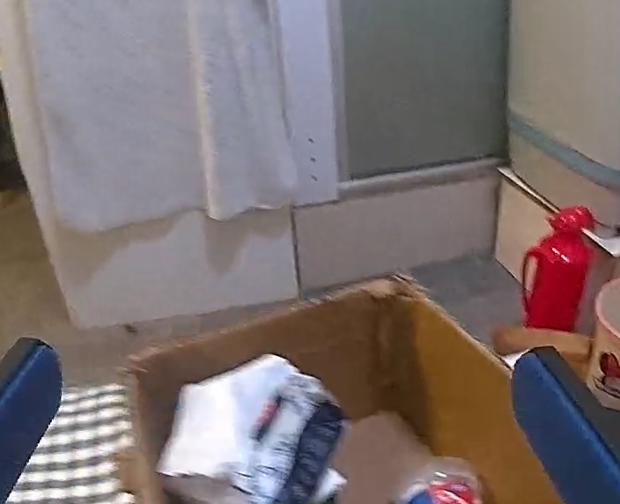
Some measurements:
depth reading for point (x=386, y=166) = 137 centimeters.
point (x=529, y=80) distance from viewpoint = 117 centimeters.
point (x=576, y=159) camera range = 105 centimeters.
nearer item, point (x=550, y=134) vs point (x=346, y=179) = Point (x=550, y=134).
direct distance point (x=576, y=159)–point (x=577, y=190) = 7 centimeters.
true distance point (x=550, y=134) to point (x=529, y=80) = 14 centimeters.
